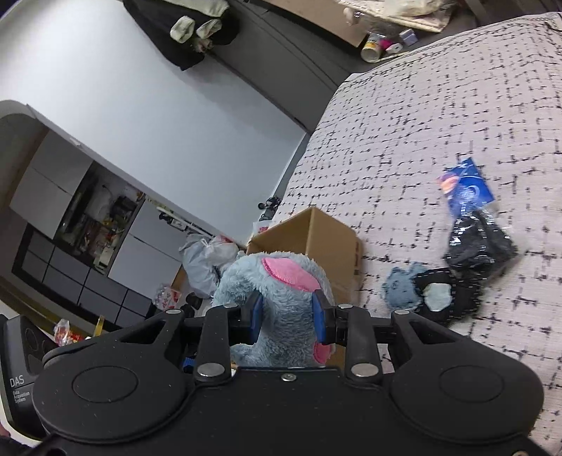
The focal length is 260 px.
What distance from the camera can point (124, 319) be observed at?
253.6 cm

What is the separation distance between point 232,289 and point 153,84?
1539 millimetres

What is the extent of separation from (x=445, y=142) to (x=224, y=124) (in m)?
1.400

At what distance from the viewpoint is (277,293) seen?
133 millimetres

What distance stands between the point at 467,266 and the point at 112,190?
3063mm

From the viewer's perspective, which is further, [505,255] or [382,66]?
[382,66]

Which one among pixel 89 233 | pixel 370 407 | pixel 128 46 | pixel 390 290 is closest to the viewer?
pixel 370 407

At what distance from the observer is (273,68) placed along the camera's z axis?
1.327 metres

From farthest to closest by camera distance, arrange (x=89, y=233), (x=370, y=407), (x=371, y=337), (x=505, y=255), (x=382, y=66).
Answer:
(x=89, y=233), (x=382, y=66), (x=505, y=255), (x=371, y=337), (x=370, y=407)

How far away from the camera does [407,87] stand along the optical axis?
431 millimetres

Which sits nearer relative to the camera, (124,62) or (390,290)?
(390,290)

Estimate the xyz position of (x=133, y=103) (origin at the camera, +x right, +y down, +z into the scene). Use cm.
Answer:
(-85.6, -70.6, 113.3)

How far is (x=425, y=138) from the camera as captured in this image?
33.5 centimetres

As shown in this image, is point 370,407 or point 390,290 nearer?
point 370,407

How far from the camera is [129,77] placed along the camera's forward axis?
1.088 m

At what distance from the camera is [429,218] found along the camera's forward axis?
27.8 centimetres

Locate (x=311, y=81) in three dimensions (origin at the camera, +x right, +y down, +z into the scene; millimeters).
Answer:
(129, -857, 1320)

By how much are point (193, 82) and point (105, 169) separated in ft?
5.826

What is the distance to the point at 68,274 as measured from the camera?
2149 mm

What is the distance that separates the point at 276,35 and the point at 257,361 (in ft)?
4.727

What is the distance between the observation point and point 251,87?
60.43 inches

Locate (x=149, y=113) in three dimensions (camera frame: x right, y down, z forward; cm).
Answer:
(-77.0, -65.0, 119.8)

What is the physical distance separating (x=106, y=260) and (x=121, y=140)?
152.8cm
